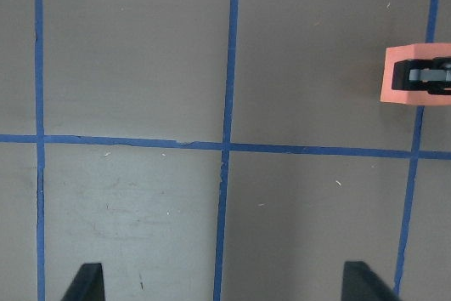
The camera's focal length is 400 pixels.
### how far to strafe and how far to raise or lower to aim at the orange block seen at 418,51
(1) 20.9 cm to the right / 11.0 cm up
(2) 20.9 cm to the right / 11.0 cm down
(3) 20.9 cm to the left / 11.0 cm up
(4) 20.9 cm to the left / 11.0 cm down
(1)

### would 40 cm of forward travel leave the gripper short of the orange block seen at 418,51
(1) No
(2) Yes
(1)

